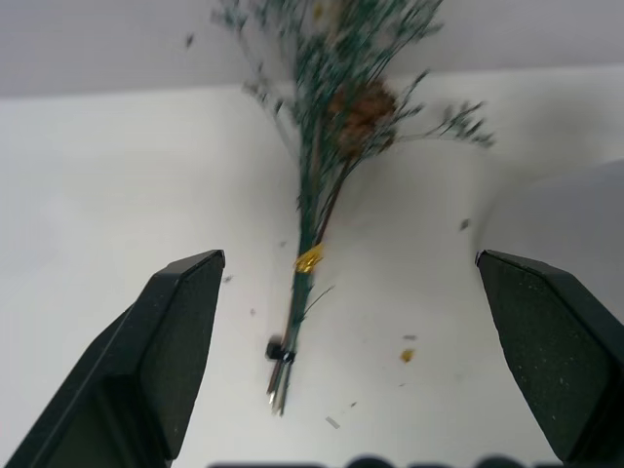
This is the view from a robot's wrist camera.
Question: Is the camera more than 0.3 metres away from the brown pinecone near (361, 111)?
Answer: No

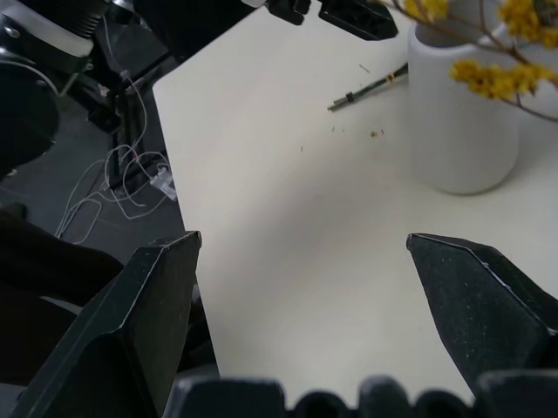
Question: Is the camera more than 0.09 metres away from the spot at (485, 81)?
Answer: Yes

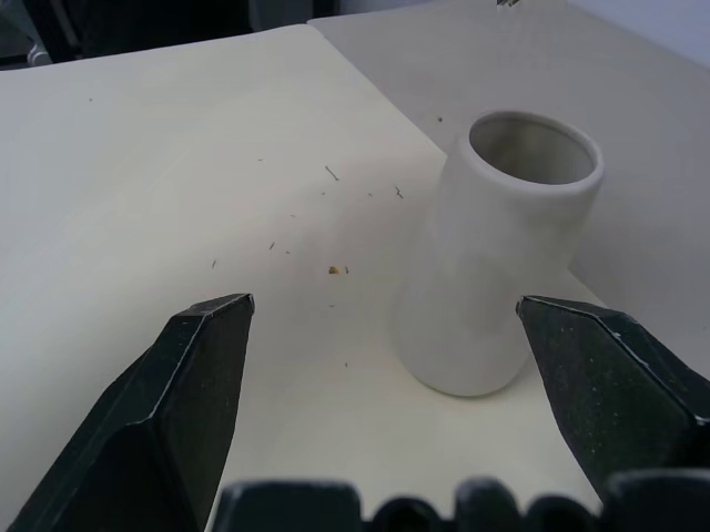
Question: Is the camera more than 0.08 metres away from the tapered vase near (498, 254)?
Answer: Yes

